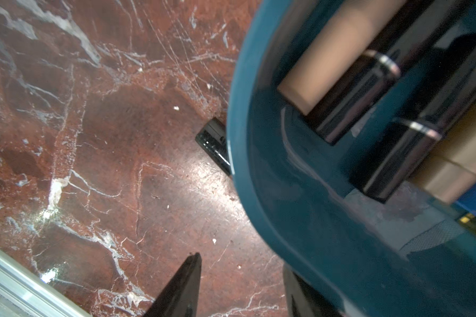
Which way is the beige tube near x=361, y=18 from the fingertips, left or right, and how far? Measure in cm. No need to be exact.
5 right
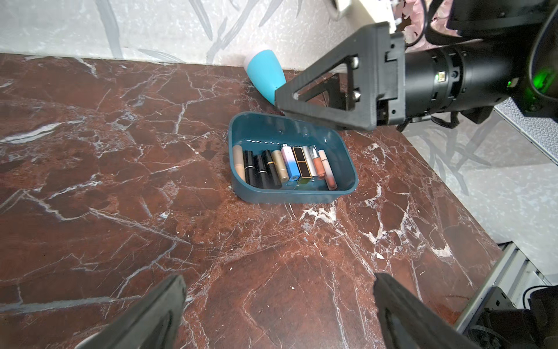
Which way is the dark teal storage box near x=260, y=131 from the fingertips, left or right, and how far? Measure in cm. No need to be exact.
4 left
